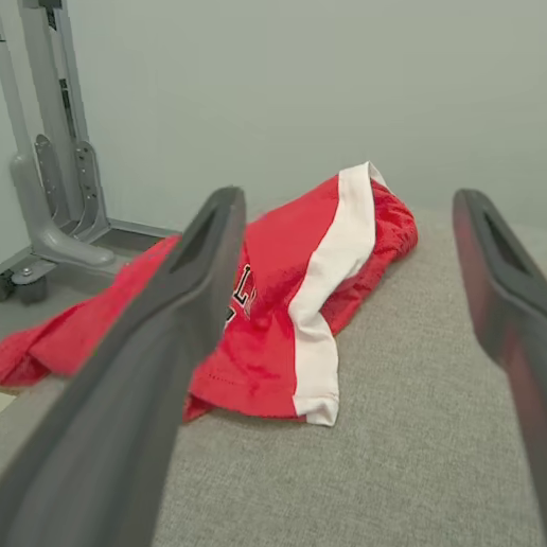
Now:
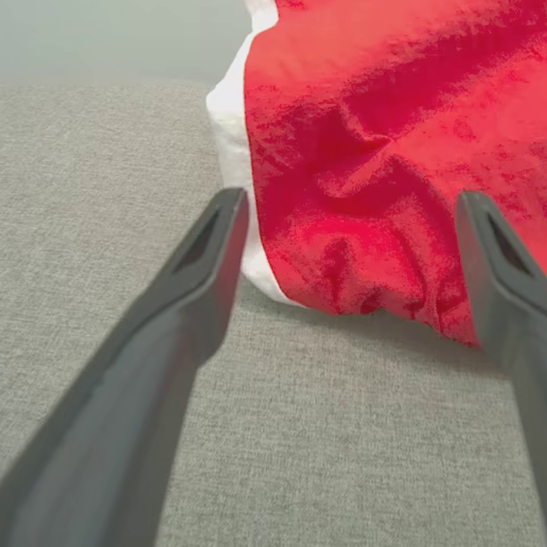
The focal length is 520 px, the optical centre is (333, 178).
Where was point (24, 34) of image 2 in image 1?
[258, 145]
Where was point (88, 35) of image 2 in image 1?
[313, 147]
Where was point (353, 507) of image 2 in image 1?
out of view
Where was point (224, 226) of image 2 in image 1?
on the gripper
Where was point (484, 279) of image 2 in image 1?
on the gripper
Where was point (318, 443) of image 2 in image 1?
out of view
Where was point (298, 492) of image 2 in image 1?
out of view
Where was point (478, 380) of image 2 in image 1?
out of view
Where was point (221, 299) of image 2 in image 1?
on the gripper
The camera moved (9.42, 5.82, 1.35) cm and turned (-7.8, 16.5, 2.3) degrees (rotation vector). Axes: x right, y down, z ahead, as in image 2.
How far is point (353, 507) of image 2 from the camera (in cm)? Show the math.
In image 1: out of view, so can't triangulate
Estimated depth ≈ 19.0 cm
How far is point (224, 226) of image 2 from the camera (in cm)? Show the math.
In image 1: it moves with the camera, so can't triangulate
Estimated depth ≈ 9.6 cm
